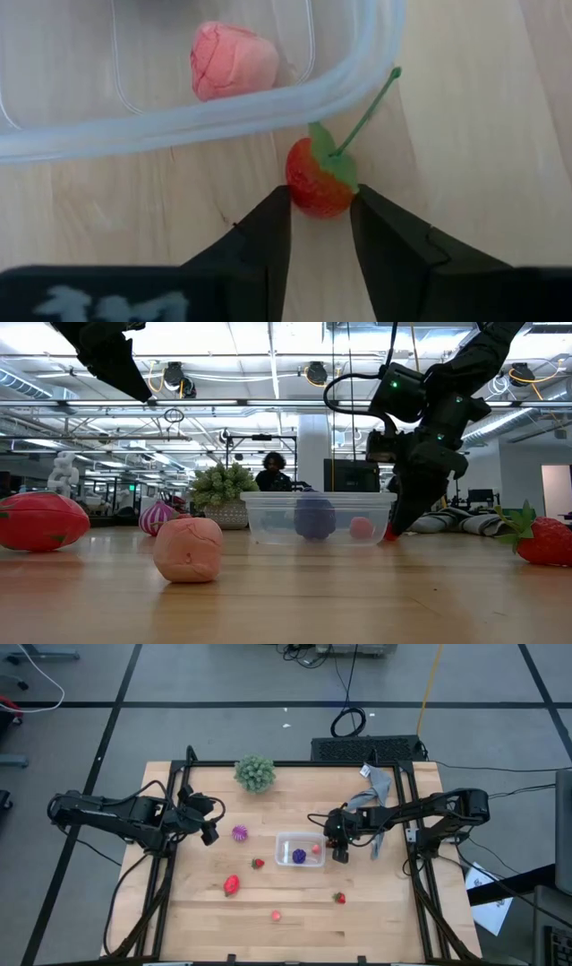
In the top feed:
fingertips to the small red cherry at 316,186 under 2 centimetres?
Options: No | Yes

Yes

